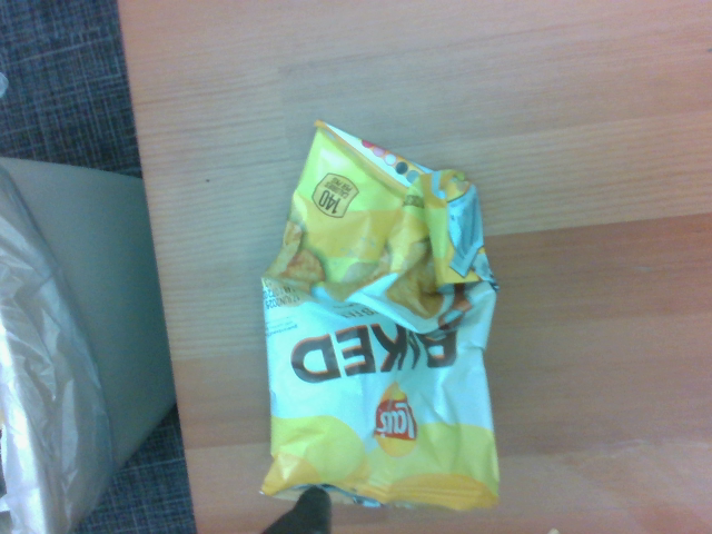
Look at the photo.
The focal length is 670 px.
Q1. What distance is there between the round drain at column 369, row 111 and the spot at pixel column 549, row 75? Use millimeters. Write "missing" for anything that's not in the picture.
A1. missing

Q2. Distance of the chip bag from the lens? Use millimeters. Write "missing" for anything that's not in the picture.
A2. That's 265 millimetres.

